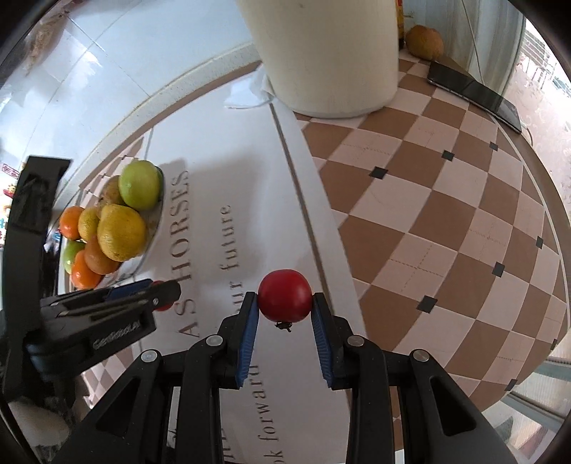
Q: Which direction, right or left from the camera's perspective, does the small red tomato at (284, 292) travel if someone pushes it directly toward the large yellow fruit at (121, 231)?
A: Left
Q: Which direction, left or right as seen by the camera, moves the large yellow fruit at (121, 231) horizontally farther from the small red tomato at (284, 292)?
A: Left
